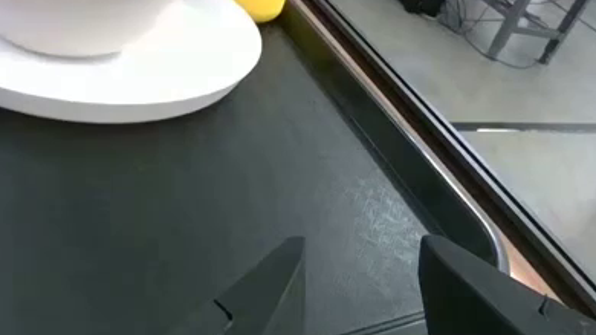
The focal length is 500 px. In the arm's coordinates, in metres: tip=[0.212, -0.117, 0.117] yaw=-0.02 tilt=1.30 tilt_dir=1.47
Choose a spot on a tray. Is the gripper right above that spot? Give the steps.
Tray: pixel (43, 234)
Where the gripper would land: below the image
Error right in the image ≈ -0.119 m
Error up in the image ≈ 0.101 m
Image right, in the arm's axes = (cos(yaw), sin(yaw)) = (cos(-0.02), sin(-0.02)) = (1.000, -0.020)
Image up, in the arm's axes = (-sin(yaw), cos(yaw)) = (0.020, 1.000)
Move = error right × image right + error up × image up = -0.119 × (1.000, -0.020) + 0.101 × (0.020, 1.000) = (-0.117, 0.103) m
New position = tip + move = (0.212, -0.117) + (-0.117, 0.103) = (0.095, -0.014) m
Distance to move = √((-0.117)² + 0.103²) = 0.156 m
Lined up (within 0.02 m)? 0.156 ≥ 0.02, so no
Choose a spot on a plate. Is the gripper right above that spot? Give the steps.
Plate: pixel (179, 68)
Where the gripper would land: below the image
Error right in the image ≈ -0.098 m
Error up in the image ≈ 0.283 m
Image right, in the arm's axes = (cos(yaw), sin(yaw)) = (cos(-0.02), sin(-0.02)) = (1.000, -0.020)
Image up, in the arm's axes = (-sin(yaw), cos(yaw)) = (0.020, 1.000)
Move = error right × image right + error up × image up = -0.098 × (1.000, -0.020) + 0.283 × (0.020, 1.000) = (-0.092, 0.285) m
New position = tip + move = (0.212, -0.117) + (-0.092, 0.285) = (0.120, 0.168) m
Distance to move = √((-0.092)² + 0.285²) = 0.299 m
Lined up (within 0.02 m)? 0.299 ≥ 0.02, so no
